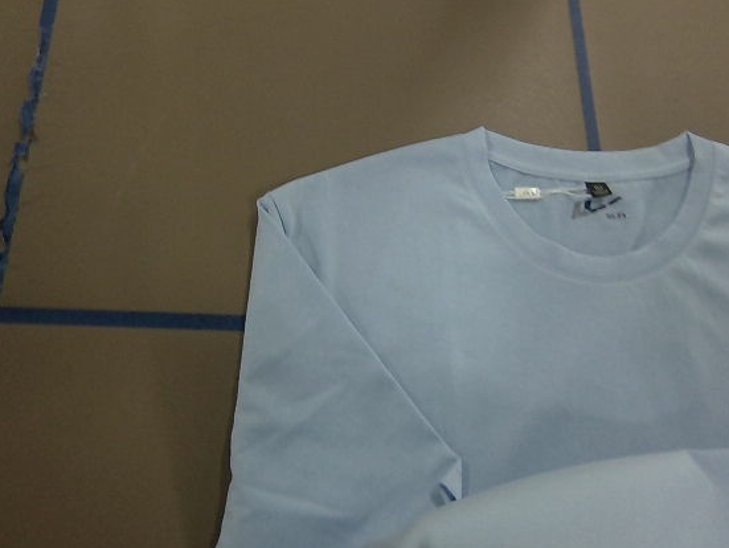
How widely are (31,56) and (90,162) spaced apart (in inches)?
3.45

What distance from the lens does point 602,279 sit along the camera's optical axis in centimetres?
34.8

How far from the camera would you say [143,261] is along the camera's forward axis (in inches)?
13.09

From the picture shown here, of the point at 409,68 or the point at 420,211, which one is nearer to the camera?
the point at 420,211

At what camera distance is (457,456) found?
30.4cm

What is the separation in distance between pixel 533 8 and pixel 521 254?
0.184 metres

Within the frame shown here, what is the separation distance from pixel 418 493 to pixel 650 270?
18.3 centimetres

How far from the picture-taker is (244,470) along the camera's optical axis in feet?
0.970

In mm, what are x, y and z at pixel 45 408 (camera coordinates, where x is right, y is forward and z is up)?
(-157, 302, -66)

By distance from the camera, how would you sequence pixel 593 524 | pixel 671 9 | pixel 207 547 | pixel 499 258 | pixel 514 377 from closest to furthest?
pixel 593 524
pixel 207 547
pixel 514 377
pixel 499 258
pixel 671 9

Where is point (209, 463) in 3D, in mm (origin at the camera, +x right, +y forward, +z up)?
(-75, 298, -92)

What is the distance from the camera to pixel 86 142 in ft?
1.168

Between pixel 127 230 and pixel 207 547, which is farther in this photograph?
pixel 127 230

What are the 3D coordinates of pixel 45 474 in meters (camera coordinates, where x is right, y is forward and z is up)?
(-0.151, 0.291, -0.095)

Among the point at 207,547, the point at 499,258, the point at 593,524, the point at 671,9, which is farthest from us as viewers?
the point at 671,9

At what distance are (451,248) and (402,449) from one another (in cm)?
11.5

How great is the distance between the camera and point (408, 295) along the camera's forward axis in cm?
33.6

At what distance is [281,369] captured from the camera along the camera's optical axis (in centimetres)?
31.4

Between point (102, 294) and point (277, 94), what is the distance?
0.515 feet

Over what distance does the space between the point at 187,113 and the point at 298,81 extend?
0.071m

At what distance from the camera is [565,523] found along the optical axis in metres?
0.231

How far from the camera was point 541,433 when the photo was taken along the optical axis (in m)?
0.316

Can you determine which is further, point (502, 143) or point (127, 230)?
point (502, 143)
